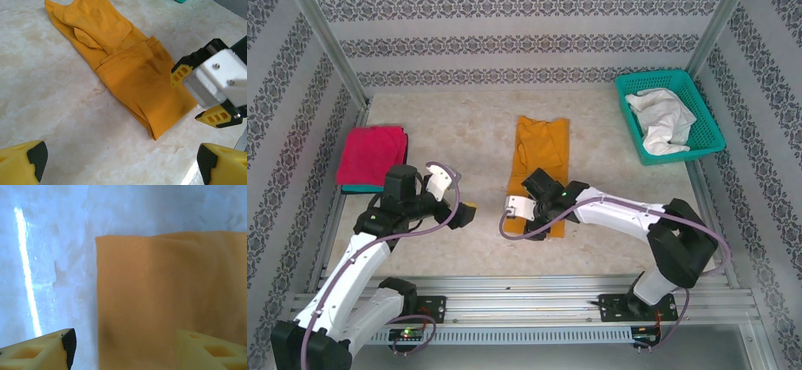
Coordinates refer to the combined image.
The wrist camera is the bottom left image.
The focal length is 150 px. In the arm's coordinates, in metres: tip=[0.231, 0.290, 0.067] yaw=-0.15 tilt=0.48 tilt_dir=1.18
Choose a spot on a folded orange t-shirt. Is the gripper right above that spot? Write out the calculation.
Folded orange t-shirt: at (169, 292)
Where the gripper would land: (118, 319)
Offset right in the picture ≈ 0.046 m
Offset up in the picture ≈ 0.023 m
Picture right, in the arm's axes = (cos(yaw), sin(yaw)) = (cos(-0.15), sin(-0.15)) = (0.989, -0.149)
Picture up, in the arm's axes = (-sin(yaw), cos(yaw)) = (0.149, 0.989)
Move = offset right · picture right + offset up · picture up = 0.046 · (0.989, -0.149) + 0.023 · (0.149, 0.989) = (0.049, 0.016) m
Target = tip + move = (0.231, 0.290) + (0.049, 0.016) = (0.280, 0.306) m
Distance to move = √(0.049² + 0.016²) = 0.052 m
Lined up (within 0.02 m)? 0.052 ≥ 0.02, so no
